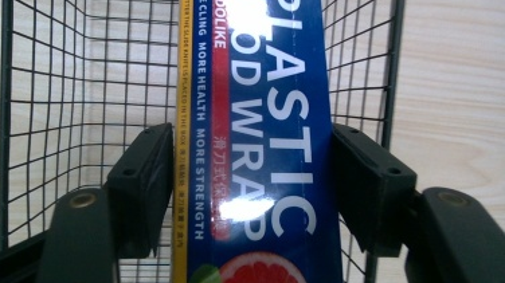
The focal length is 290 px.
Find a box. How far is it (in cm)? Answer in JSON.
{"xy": [257, 221], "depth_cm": 7.8}
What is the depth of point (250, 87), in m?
0.09
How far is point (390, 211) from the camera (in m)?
0.07
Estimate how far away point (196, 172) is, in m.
0.08
